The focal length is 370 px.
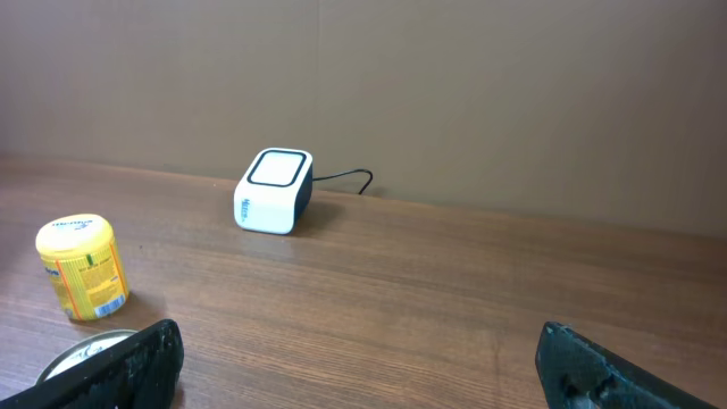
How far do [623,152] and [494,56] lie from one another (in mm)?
245

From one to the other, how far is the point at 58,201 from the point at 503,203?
2.407 ft

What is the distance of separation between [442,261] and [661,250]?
0.329 m

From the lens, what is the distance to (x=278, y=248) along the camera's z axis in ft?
1.599

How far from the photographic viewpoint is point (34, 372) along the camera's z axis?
30.0 cm

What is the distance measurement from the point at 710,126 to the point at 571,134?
17.8 centimetres

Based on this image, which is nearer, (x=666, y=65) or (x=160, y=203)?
(x=666, y=65)

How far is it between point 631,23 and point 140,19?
755mm

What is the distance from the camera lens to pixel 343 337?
1.143ft

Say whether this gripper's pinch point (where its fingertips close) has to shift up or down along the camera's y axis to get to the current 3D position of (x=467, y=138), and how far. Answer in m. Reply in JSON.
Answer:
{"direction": "up", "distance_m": 0.140}

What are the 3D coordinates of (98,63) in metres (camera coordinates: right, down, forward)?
(-0.483, -0.259, 0.673)

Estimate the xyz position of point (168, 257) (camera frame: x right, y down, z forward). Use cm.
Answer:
(-23.9, 6.8, 45.8)

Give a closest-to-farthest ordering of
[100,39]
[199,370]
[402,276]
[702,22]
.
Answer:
1. [199,370]
2. [402,276]
3. [702,22]
4. [100,39]

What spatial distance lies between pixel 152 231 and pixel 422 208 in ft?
1.339

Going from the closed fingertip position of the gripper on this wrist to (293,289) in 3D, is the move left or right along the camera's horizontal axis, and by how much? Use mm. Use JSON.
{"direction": "left", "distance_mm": 74}

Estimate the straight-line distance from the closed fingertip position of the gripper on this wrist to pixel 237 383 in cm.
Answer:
25.3

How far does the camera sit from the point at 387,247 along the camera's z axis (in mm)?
501

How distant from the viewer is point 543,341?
0.301 ft

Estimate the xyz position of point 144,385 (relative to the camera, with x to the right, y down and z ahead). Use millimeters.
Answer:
(-47, 40, 80)

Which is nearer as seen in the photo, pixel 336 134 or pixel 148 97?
pixel 336 134

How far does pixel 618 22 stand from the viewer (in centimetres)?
49.0

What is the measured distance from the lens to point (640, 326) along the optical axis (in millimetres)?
378

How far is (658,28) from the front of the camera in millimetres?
485

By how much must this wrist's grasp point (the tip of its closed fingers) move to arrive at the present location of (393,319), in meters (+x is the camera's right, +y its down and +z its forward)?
(0.034, 0.083, 0.279)

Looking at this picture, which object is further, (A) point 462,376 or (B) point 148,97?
(B) point 148,97

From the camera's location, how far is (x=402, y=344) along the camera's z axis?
0.344 metres

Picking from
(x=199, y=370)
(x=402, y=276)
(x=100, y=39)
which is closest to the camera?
(x=199, y=370)
